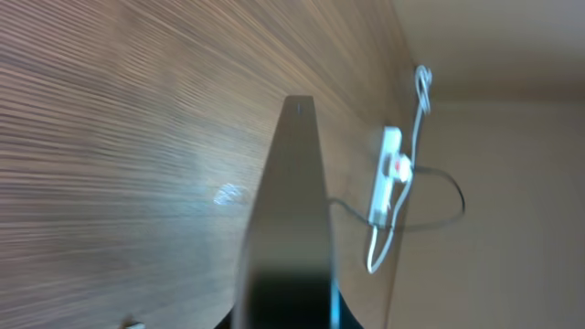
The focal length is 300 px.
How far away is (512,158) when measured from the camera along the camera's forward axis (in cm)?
84.0

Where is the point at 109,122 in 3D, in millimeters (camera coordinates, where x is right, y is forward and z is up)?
(-101, 161, 23)

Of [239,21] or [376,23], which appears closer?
[239,21]

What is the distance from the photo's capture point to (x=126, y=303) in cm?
18.3

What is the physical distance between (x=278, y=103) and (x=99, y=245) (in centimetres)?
18.8

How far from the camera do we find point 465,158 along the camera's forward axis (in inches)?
35.41

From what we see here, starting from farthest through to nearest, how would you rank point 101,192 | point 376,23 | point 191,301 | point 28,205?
point 376,23
point 191,301
point 101,192
point 28,205

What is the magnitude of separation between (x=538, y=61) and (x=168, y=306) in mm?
836

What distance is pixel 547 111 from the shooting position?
2.686 feet

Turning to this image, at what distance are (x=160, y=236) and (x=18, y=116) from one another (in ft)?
0.335

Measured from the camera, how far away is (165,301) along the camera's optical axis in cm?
20.8

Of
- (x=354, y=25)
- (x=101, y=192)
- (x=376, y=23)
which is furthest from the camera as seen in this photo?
(x=376, y=23)

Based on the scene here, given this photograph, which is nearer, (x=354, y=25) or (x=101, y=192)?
(x=101, y=192)

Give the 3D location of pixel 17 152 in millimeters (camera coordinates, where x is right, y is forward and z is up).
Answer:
(-123, 130, 6)

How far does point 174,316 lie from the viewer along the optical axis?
0.216m

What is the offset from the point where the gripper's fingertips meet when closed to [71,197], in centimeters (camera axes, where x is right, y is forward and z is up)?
(-11.3, 5.5, 1.7)

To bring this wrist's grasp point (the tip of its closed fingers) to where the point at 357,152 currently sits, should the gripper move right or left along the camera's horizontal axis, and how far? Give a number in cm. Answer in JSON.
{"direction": "right", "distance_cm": 10.8}

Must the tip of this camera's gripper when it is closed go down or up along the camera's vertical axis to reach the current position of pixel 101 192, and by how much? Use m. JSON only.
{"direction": "up", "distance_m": 0.019}

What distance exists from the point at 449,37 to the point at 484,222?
53.7 centimetres

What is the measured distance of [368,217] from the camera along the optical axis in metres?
0.600

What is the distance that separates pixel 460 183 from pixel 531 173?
17.7 centimetres

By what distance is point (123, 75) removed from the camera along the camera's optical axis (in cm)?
16.4

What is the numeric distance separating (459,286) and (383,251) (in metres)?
0.302

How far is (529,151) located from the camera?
0.822 meters

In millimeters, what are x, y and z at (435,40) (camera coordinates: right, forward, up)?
(313, 647, 274)

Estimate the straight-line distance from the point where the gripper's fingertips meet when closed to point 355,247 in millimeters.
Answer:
487

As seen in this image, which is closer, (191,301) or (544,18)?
(191,301)
